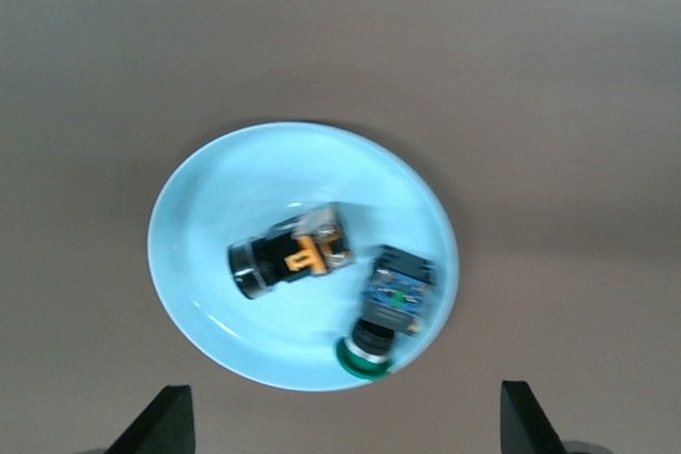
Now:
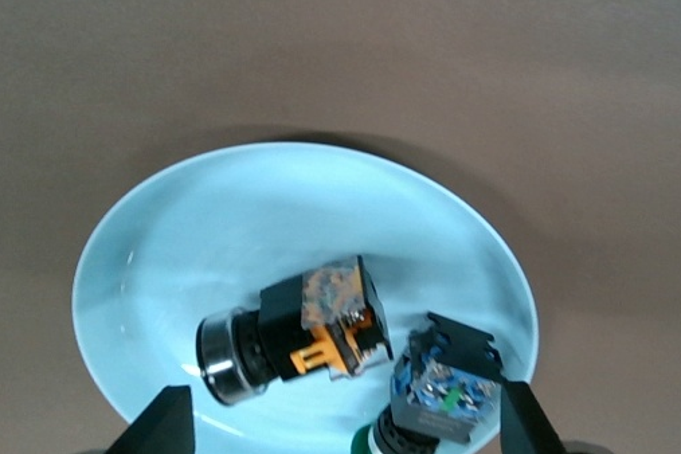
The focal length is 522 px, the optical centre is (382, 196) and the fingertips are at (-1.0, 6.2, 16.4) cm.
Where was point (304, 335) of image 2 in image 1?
[295, 244]
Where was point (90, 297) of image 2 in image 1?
[159, 239]
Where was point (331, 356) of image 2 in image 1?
[314, 259]
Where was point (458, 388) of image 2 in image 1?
[403, 290]
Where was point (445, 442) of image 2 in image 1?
[398, 336]
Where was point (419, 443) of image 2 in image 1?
[381, 335]
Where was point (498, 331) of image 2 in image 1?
[432, 256]
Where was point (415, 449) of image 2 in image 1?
[379, 340]
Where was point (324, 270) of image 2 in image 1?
[310, 212]
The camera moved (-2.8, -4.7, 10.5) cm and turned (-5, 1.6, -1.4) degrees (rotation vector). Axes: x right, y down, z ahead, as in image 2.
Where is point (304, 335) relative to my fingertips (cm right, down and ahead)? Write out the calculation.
Match in image 1: (295, 244)
Lens distortion: small
With the camera's turn undone = (295, 244) rotated by (5, -1.6, 1.4) degrees = (280, 196)
Shift in y = 196 - 335 = -139 px
Pixels from centre = 196 - 196 = 0 px
Depth = (focal length × move down - pixels from centre × move ahead) / shift = (522 × (-4.7) - 0 × 10.5) / (-139) = (-2453.4 - 0) / (-139) = -2453.4 / (-139) = 17.7 cm
Right of the camera = (x - centre x) × depth / focal length = (304 - 382) × 17.7 / 522 = -2.6 cm
Down from the camera = (y - centre y) × depth / focal length = (335 - 196) × 17.7 / 522 = 4.7 cm
From the fingertips = (right, down, depth) - fingertips = (-2.6, 4.7, 17.7) - (-1.0, 6.2, 16.4) = (-1.6, -1.5, 1.3) cm
Would closing now pinch that exact spot? maybe
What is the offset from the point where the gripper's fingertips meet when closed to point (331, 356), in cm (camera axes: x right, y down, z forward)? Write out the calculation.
Match in image 1: (314, 259)
Lens distortion: small
With the camera's turn undone = (314, 259) rotated by (5, -1.6, 1.4) degrees = (299, 211)
Shift in y = 211 - 356 = -145 px
Pixels from centre = 211 - 196 = 15 px
Depth = (focal length × move down - pixels from centre × move ahead) / shift = (522 × (-4.7) - 15 × 10.5) / (-145) = (-2453.4 - 157.5) / (-145) = -2610.9 / (-145) = 18.0 cm
Right of the camera = (x - centre x) × depth / focal length = (331 - 382) × 18.0 / 522 = -1.8 cm
Down from the camera = (y - centre y) × depth / focal length = (356 - 196) × 18.0 / 522 = 5.5 cm
From the fingertips = (right, down, depth) - fingertips = (-1.8, 5.5, 18.0) - (-1.0, 6.2, 16.4) = (-0.8, -0.7, 1.6) cm
Would closing now pinch that exact spot? no
